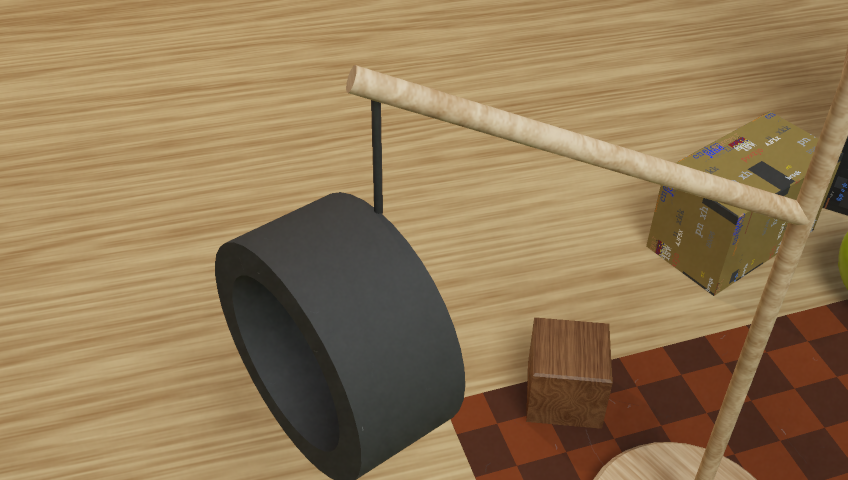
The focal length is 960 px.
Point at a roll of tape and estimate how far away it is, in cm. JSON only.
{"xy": [349, 330], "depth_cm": 32.7}
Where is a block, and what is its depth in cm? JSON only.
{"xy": [569, 373], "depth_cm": 58.3}
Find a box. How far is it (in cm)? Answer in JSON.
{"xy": [727, 231], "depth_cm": 66.3}
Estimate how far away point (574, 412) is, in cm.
60.2
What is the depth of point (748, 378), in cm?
45.2
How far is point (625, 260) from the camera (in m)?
0.729
